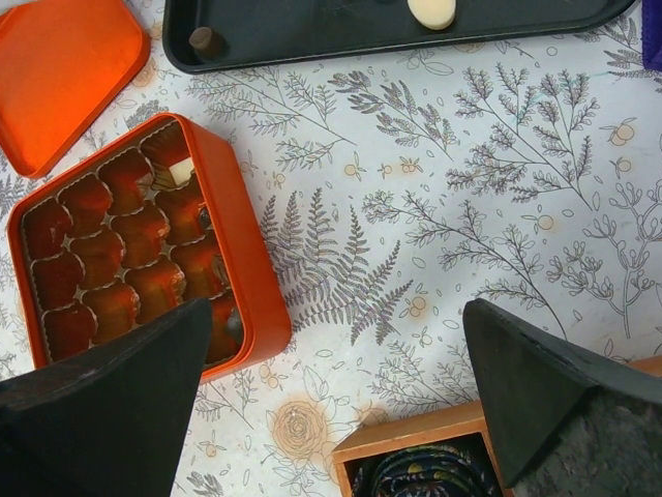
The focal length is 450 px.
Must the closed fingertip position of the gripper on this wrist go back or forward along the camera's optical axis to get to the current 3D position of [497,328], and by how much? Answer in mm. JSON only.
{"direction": "back", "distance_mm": 31}

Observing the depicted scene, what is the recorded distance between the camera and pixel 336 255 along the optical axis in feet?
1.058

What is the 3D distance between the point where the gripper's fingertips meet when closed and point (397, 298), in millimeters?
161

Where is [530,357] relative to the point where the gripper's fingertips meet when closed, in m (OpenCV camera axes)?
(0.042, 0.004, -0.052)

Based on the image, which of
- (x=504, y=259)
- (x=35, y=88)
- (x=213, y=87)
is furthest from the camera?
(x=35, y=88)

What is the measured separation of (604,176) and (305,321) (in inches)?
8.51

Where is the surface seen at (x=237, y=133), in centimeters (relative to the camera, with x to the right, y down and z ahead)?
(-7.5, -9.3, 36.4)

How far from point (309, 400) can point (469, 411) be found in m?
0.115

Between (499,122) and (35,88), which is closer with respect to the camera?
(499,122)

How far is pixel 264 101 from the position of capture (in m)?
0.358

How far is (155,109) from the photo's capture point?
0.397 metres

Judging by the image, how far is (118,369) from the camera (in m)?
0.089

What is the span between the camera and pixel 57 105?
0.437 metres

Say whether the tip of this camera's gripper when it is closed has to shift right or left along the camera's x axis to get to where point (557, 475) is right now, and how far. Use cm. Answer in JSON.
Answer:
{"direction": "right", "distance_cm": 4.2}

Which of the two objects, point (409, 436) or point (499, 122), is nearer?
point (409, 436)

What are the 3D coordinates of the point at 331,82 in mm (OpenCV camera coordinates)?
(1, -125, 339)

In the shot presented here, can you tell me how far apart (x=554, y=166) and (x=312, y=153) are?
0.546 ft

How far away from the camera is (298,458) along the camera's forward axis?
316 mm

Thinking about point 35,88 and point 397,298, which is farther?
point 35,88

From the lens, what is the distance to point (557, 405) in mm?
85

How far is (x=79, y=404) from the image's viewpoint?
76mm

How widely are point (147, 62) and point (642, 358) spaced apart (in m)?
0.443

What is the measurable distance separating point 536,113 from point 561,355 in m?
0.238

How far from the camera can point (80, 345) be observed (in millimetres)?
347

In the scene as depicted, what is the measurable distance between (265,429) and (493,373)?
9.76 inches

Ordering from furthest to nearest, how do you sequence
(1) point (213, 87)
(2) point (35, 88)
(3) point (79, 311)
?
1. (2) point (35, 88)
2. (1) point (213, 87)
3. (3) point (79, 311)

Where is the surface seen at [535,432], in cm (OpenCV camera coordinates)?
(4.4, 4.0, 9.4)
